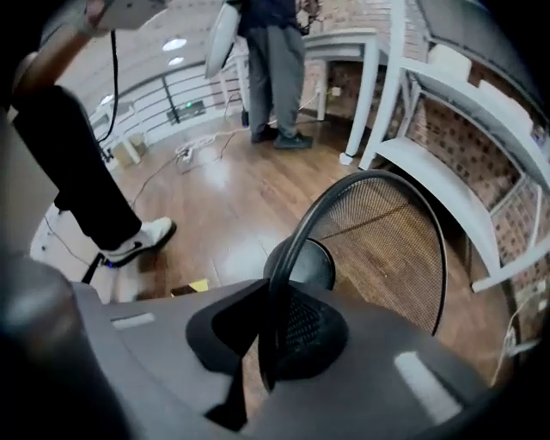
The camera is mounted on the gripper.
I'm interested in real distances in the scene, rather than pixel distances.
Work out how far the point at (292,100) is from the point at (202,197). approximately 0.712 m
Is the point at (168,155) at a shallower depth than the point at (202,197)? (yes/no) no
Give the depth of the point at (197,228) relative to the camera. approximately 0.447 m
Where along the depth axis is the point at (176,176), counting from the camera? approximately 0.689 m
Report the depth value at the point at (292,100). approximately 0.577 m
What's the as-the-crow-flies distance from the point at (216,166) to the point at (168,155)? approximately 0.745 m
